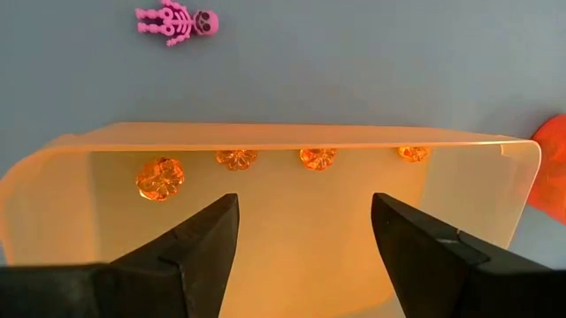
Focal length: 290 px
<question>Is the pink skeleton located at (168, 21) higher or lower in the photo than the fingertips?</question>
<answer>Higher</answer>
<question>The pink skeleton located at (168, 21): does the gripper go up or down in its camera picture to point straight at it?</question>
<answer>Up</answer>
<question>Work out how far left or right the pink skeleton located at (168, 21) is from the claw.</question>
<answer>6.1 cm to the left</answer>
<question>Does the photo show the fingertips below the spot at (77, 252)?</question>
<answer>No</answer>
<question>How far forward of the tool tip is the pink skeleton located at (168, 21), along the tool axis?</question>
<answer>4.4 cm</answer>
